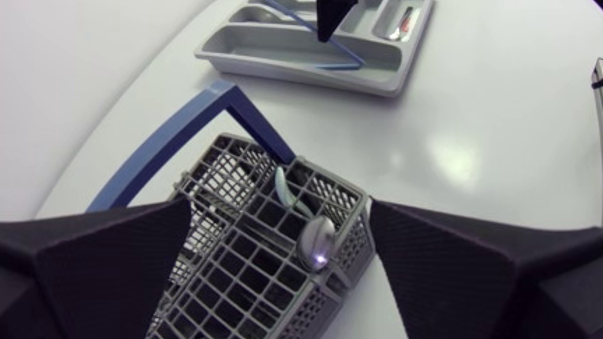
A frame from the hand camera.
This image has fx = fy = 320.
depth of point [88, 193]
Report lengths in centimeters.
48.5 centimeters
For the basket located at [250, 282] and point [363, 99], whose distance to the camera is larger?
point [363, 99]
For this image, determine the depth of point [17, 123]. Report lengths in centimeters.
44.5 centimeters
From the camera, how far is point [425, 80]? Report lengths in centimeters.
38.9 centimeters
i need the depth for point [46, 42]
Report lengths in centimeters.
45.1 centimeters
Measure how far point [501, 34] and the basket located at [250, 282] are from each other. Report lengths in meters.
0.479 meters
